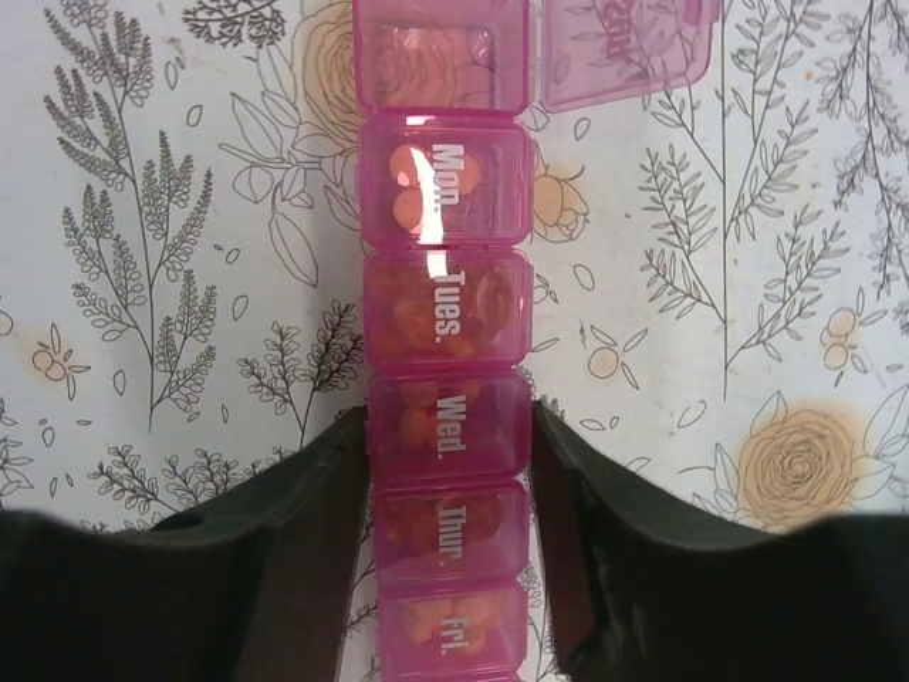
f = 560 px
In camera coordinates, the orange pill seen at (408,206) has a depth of 12.3 cm.
